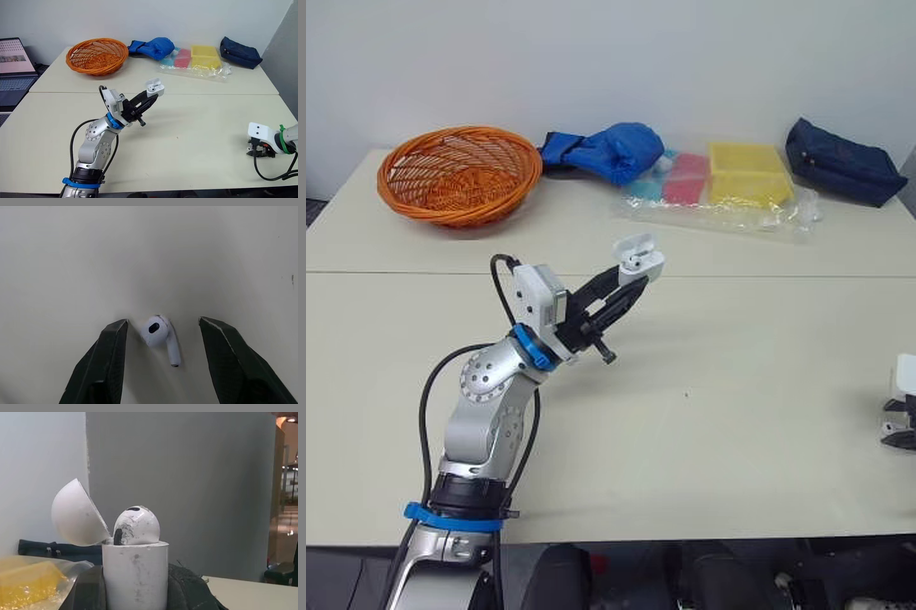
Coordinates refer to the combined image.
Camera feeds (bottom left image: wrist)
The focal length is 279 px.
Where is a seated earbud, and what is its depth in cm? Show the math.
Location: (136, 524)
Edges: (114, 525), (158, 525)
Size in the image = 158 - 114 = 44 px
Real size ~ 1.3 cm
Depth = focal length * real size / size in the image = 279 * 1.3 / 44 = 8.2 cm
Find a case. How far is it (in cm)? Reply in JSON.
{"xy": [134, 586], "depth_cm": 7.8}
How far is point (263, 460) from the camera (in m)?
0.876
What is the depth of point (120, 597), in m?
0.080
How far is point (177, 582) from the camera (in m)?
0.080
